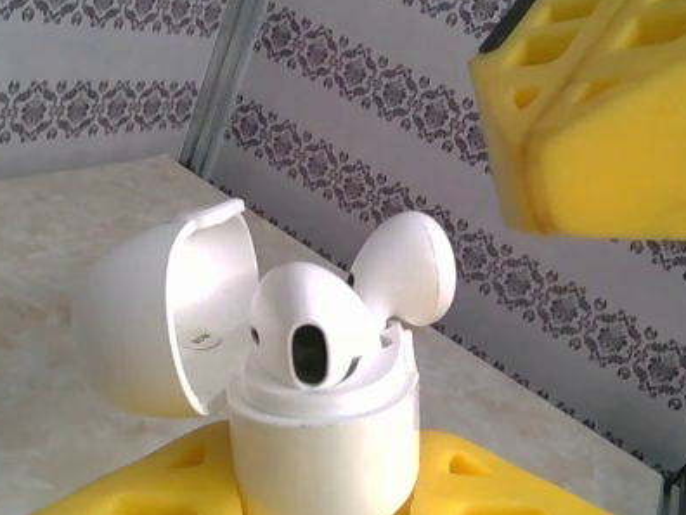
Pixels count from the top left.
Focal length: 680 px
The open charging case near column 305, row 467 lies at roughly 6.8 centimetres from the camera.
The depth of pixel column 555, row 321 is 79.7 centimetres.
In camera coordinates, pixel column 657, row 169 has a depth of 9.3 centimetres.
